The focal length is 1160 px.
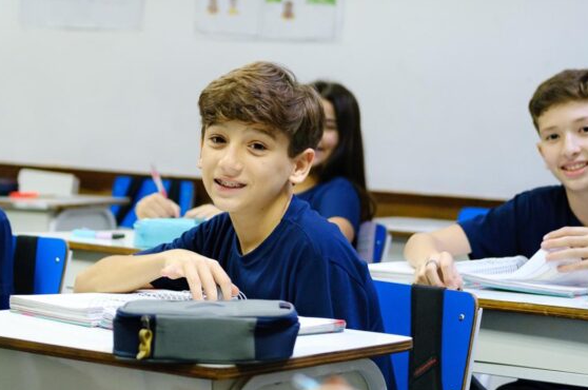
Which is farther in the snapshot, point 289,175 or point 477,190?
point 477,190

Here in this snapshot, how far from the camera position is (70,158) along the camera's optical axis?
6.33 metres

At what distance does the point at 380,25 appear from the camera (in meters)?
5.48

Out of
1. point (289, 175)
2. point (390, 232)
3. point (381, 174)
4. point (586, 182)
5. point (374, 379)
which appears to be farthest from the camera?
point (381, 174)

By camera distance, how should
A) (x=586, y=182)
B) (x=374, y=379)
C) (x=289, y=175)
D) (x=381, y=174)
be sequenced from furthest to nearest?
(x=381, y=174)
(x=586, y=182)
(x=289, y=175)
(x=374, y=379)

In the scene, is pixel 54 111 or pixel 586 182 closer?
pixel 586 182

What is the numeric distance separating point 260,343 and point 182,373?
0.40ft

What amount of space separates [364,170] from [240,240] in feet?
5.09

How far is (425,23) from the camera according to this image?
5.38 m

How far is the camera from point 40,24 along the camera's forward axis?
252 inches

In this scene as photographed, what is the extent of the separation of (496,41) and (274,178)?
319 cm

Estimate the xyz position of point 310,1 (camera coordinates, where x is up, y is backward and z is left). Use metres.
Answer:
(0.94, -5.62, -0.08)

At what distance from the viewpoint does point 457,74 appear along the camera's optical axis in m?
5.30

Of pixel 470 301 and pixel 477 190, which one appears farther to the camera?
pixel 477 190

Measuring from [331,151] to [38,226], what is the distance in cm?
195

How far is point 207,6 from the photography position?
5895 mm

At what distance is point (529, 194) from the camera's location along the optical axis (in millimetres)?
3144

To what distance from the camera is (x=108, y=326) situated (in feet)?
6.32

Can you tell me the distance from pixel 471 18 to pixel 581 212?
7.82ft

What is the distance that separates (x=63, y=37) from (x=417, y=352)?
176 inches

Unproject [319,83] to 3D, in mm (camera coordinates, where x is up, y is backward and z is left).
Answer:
(370, -3854, -86)

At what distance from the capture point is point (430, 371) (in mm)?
2277

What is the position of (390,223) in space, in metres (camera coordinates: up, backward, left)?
(-0.12, -4.93, -0.41)
